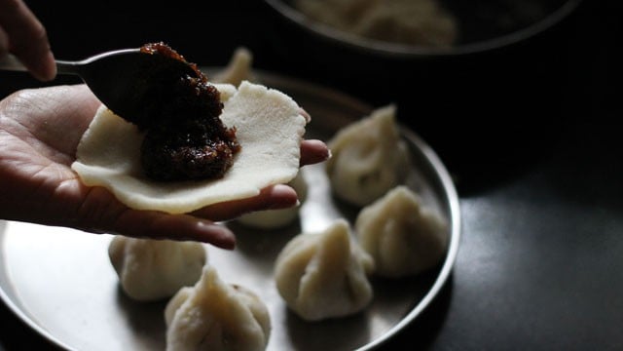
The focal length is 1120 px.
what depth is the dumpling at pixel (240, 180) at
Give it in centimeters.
~48.2 cm
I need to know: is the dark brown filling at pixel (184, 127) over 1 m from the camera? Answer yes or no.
no
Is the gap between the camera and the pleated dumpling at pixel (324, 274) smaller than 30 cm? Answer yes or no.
no
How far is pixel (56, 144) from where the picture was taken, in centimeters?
~52.4 cm
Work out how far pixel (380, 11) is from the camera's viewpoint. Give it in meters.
~0.719 m
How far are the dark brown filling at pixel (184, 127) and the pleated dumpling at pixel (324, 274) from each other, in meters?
~0.116 m
